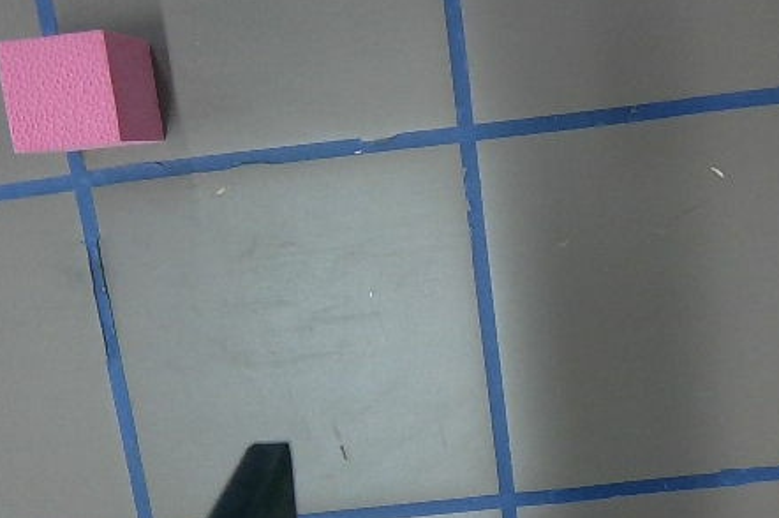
What's the along-axis gap between the gripper tips and the pinkish-red block @ <78, 92>? Measure in inches. 11.7 in
lateral delta fingertips to the pinkish-red block @ <78, 92>
Measure in inches. left: 9.2 in
